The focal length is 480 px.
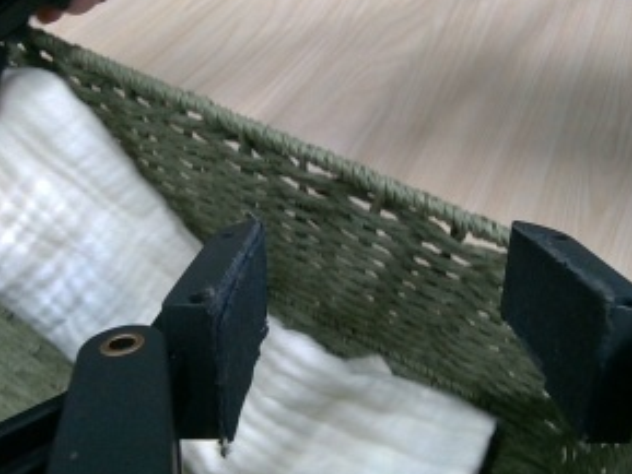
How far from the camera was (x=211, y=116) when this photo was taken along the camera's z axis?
6.55 inches

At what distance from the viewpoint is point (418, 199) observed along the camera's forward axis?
14.7 cm

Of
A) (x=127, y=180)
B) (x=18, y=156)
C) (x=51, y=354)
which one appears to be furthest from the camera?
(x=51, y=354)

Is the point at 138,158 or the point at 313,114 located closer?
the point at 138,158

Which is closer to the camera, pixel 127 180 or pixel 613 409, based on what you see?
pixel 613 409

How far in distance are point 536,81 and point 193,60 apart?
0.268 m

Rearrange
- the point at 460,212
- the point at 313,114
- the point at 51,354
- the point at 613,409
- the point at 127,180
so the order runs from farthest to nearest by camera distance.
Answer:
the point at 313,114
the point at 51,354
the point at 127,180
the point at 460,212
the point at 613,409

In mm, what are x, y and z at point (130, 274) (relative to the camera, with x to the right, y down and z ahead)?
(-78, 16, 205)

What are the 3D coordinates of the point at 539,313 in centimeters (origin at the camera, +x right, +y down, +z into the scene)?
(4.2, 1.4, 8.7)

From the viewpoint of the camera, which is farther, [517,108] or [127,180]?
[517,108]

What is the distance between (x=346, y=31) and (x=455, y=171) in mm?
166

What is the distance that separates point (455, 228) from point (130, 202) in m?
0.137

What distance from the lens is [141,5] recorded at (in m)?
0.405

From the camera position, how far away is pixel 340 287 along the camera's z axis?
0.688 ft

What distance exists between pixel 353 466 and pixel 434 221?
0.114 m

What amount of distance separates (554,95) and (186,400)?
370 mm

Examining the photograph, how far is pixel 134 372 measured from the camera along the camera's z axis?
0.204 ft

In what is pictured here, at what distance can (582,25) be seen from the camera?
0.402 metres

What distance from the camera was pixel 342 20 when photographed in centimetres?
39.8

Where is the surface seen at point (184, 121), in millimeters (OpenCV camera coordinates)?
(-47, -42, 175)

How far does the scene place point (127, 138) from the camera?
8.13 inches

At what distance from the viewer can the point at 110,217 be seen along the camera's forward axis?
20.2 centimetres

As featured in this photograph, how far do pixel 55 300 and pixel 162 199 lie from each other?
6.0 centimetres
